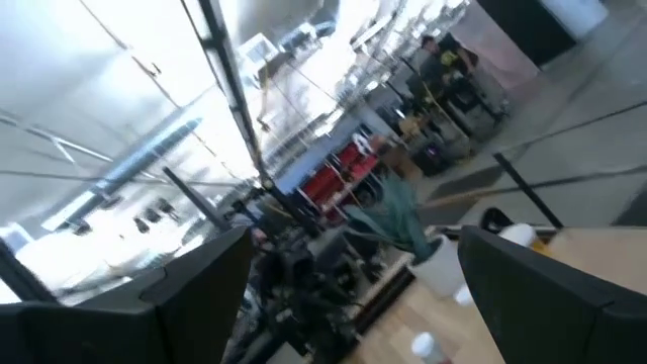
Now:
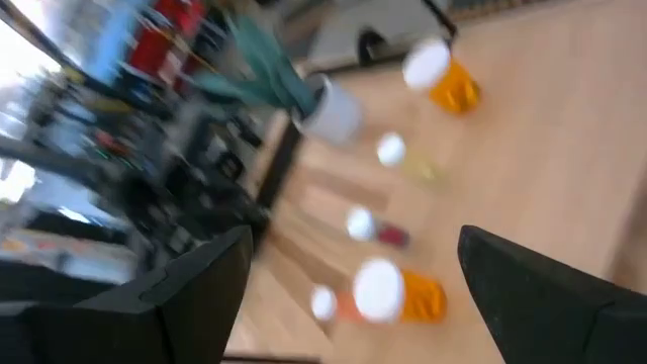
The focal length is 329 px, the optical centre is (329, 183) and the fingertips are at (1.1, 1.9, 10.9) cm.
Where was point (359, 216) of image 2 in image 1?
[423, 337]
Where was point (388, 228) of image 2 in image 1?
[446, 359]
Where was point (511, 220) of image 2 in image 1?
out of view
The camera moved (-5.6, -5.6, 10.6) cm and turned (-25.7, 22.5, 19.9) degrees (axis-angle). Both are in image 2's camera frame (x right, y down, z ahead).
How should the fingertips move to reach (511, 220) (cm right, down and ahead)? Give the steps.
Match in image 1: out of view, so can't triangulate
Depth by eye ≈ 26.2 cm
Right of the camera = (x - centre x) * depth / focal length = (511 - 329) * 26.2 / 329 = 14.5 cm
Down from the camera = (y - centre y) * depth / focal length = (220 - 183) * 26.2 / 329 = 2.9 cm
Offset = (right, down, depth) - fingertips = (14.5, 2.9, 26.2) - (1.1, 1.9, 10.9) = (13.4, 1.0, 15.3) cm
If I closed now, would that point be between the fingertips? no
